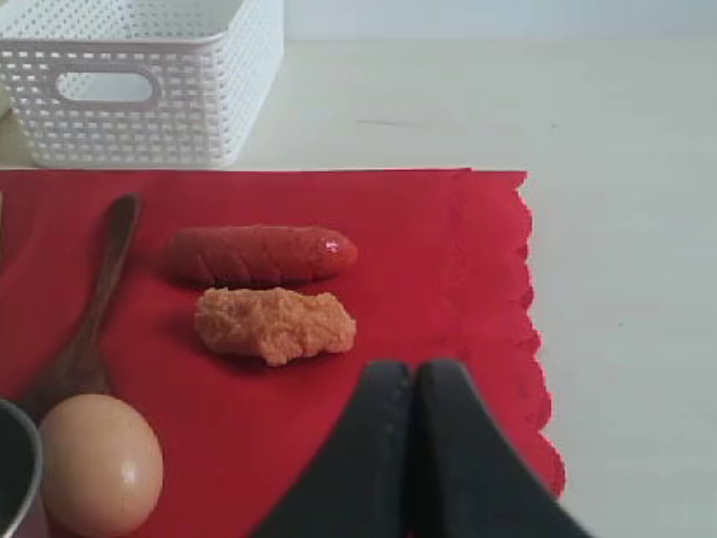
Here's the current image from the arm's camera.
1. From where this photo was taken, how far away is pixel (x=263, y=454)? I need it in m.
The distance from the camera to pixel (x=263, y=454) is 0.346 meters.
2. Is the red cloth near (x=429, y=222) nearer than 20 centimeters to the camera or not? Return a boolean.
false
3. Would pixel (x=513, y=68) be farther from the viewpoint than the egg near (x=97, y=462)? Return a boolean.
true
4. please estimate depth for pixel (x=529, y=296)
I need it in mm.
The z-distance from the camera to pixel (x=529, y=296) is 414 millimeters.
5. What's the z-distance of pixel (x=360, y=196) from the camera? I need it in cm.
The distance between the lens and pixel (x=360, y=196) is 47.0 centimeters.
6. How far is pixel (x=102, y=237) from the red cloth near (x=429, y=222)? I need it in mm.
The segment joining pixel (x=102, y=237) and the red cloth near (x=429, y=222) has a length of 172 millimeters.
